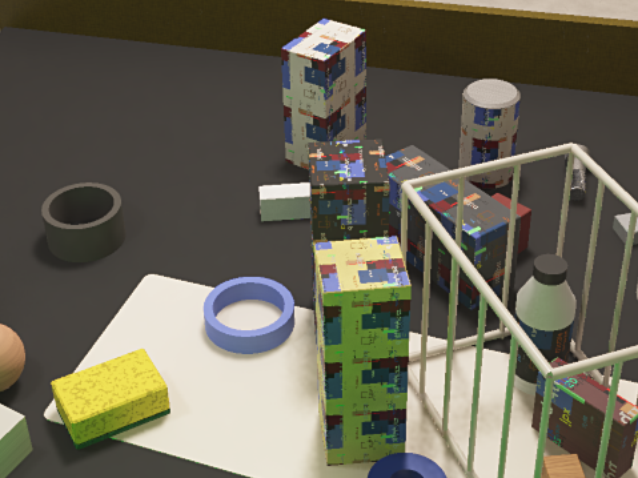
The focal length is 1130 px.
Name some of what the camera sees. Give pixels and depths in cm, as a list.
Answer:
- bottle (544, 317): 105.6 cm
- box (361, 348): 96.4 cm
- block (285, 201): 133.3 cm

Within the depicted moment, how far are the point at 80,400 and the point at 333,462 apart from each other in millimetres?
244

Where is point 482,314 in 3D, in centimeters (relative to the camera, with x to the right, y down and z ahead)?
(13.0, 6.0, 91.8)

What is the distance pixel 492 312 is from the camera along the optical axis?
121.4 cm

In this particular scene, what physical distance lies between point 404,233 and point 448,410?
16.6 centimetres

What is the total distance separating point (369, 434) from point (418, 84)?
699 millimetres

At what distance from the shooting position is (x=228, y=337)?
1.158m

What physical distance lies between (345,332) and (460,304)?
0.995 ft

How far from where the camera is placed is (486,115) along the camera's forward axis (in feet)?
4.340

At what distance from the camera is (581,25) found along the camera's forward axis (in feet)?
4.983

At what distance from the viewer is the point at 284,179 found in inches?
55.87

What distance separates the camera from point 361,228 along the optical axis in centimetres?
108.8

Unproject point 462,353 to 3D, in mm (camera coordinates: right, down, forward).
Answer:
(145, 115, 1164)

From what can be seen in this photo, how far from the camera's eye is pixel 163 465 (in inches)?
41.43

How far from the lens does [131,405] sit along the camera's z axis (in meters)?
1.069
